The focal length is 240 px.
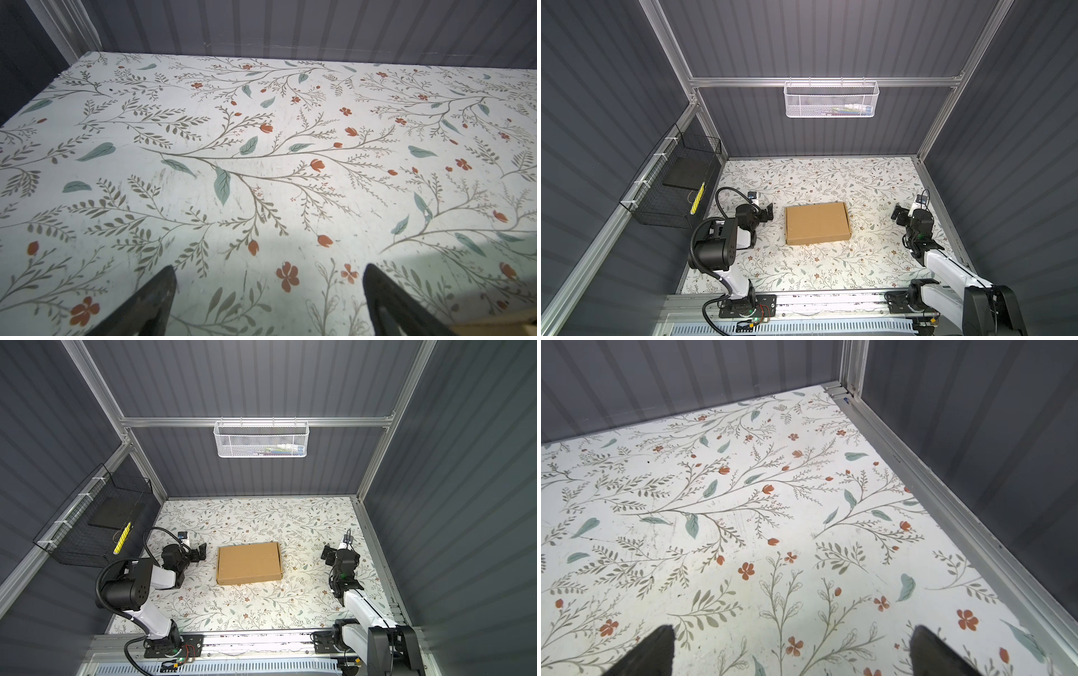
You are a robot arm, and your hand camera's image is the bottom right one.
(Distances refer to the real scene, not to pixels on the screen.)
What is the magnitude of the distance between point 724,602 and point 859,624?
12.2cm

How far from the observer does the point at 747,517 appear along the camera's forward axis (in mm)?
277

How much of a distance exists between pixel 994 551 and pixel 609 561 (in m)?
0.421

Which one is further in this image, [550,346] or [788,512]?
[550,346]

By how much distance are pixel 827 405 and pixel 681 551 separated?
0.321 metres

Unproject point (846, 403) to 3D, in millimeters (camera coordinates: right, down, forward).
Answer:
(68, -186, 454)

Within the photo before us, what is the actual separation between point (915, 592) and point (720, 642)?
177 millimetres

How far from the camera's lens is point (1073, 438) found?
0.215 m

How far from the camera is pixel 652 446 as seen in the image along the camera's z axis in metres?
0.359

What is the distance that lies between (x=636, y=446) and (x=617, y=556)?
7.64 inches

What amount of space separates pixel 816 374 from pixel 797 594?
0.438 metres

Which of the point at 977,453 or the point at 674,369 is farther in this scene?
the point at 674,369

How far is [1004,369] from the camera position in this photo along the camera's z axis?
0.249 meters

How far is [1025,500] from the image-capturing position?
263 mm

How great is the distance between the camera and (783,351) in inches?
17.51

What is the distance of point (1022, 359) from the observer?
0.233 m

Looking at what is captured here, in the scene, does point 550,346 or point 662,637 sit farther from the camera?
point 550,346

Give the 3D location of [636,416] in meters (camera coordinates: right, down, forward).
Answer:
(-0.332, -0.163, 0.430)

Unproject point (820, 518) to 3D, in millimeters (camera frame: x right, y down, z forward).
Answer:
(11, 11, 276)

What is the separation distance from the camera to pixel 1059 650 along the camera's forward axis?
0.207 metres

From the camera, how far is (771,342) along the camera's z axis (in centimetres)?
42.7

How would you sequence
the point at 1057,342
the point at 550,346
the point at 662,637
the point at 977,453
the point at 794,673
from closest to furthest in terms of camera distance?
the point at 662,637 < the point at 794,673 < the point at 1057,342 < the point at 977,453 < the point at 550,346

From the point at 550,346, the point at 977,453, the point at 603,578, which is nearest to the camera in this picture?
the point at 603,578
